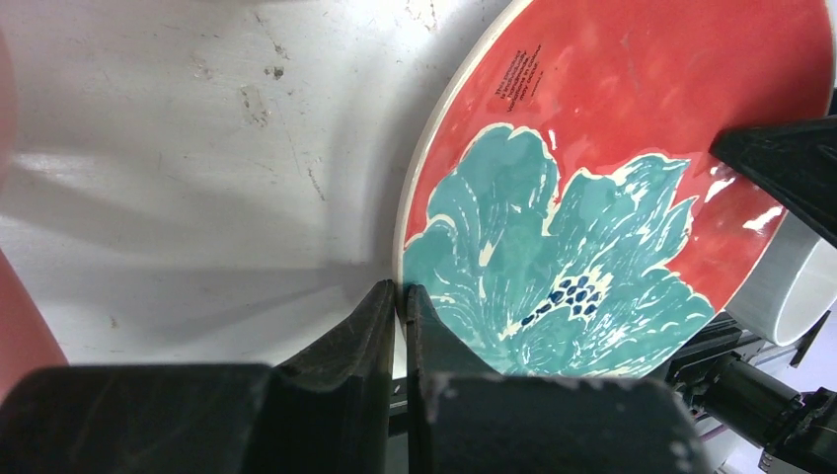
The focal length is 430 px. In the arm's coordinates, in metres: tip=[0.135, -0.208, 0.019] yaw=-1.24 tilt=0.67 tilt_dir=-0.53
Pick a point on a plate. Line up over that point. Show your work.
Plate: at (612, 178)
Spot straight below the gripper: (382, 271)
Gap right in the image ~ 0.100 m
Gap up in the image ~ 0.025 m
Image right, in the arm's axes = (cos(yaw), sin(yaw)) = (cos(-1.24), sin(-1.24)) = (0.325, -0.946)
Image up, in the arm's axes = (-sin(yaw), cos(yaw)) = (0.946, 0.325)
Move = gap right * image right + gap up * image up = 0.100 * (0.325, -0.946) + 0.025 * (0.946, 0.325) = (0.056, -0.086) m
Goal = tip + move = (0.135, -0.208) + (0.056, -0.086) = (0.191, -0.294) m
Distance to move = sqrt(0.056**2 + (-0.086)**2) = 0.103 m
Already lined up (within 0.02 m)? 0.103 >= 0.02, so no
